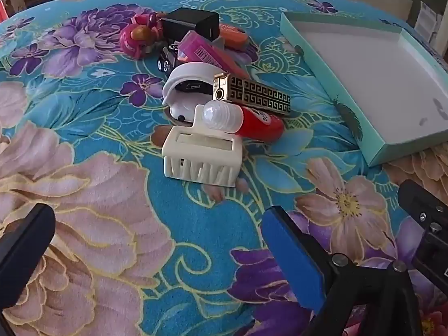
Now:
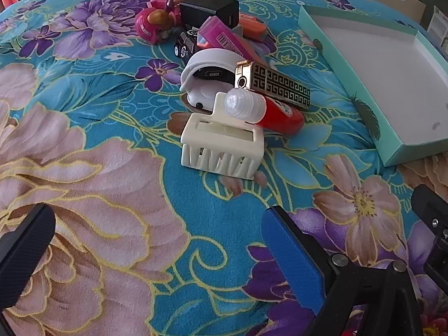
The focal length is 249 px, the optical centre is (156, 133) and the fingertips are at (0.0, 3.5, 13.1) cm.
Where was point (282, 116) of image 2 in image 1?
[260, 124]
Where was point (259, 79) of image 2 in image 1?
[236, 90]
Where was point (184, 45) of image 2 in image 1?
[166, 60]
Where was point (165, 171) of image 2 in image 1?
[149, 182]
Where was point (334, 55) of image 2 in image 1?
[315, 60]
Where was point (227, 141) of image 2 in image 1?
[207, 152]
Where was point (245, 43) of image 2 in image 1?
[225, 54]
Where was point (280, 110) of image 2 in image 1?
[257, 119]
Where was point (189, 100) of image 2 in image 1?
[172, 112]
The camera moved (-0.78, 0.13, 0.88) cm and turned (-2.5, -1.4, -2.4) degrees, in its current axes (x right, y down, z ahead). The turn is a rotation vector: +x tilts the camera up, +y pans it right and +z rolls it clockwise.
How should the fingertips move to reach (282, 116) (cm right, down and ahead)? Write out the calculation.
Match in image 1: (260, 124)
Lens distortion: too large to triangulate
Depth ≈ 15.0 cm
Right of the camera ≈ 8.3 cm
Down from the camera ≈ -1.1 cm
Offset = (right, down, depth) - fingertips = (8.3, -1.1, 15.0) - (0.0, 3.5, 13.1) = (8.3, -4.6, 1.9) cm
Would closing now pinch that exact spot? no
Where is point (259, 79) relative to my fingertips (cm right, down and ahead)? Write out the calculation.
Match in image 1: (236, 90)
Lens distortion: too large to triangulate
Depth ≈ 15.1 cm
Right of the camera ≈ 6.8 cm
Down from the camera ≈ -3.5 cm
Offset = (right, down, depth) - fingertips = (6.8, -3.5, 15.1) - (0.0, 3.5, 13.1) = (6.8, -7.0, 2.0) cm
Would closing now pinch that exact spot? no
